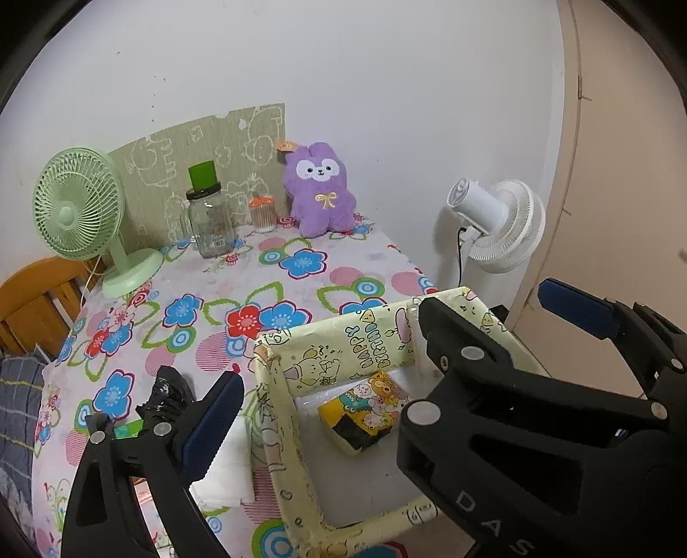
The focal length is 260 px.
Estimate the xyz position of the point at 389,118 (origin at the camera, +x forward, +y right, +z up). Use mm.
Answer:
(541, 107, 452)

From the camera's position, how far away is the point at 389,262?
44.5cm

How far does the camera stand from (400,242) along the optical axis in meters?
0.79

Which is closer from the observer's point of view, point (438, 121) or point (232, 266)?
point (232, 266)

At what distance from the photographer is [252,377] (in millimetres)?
274

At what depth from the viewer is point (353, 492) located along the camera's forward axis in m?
0.18

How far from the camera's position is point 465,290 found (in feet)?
0.75

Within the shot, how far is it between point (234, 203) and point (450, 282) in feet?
2.69

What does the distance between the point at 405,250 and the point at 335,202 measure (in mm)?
379

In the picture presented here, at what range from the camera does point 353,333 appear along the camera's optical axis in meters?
0.21

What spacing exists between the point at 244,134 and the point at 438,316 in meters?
0.58

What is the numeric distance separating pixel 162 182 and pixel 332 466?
0.64 metres

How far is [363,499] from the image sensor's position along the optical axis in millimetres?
172

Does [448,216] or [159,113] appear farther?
[448,216]

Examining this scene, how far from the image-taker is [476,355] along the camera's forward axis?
0.07 m

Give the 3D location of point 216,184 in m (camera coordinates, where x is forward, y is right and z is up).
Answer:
(0.410, -0.238, 0.212)

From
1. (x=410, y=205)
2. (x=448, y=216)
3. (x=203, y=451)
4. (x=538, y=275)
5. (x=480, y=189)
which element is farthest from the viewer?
(x=538, y=275)

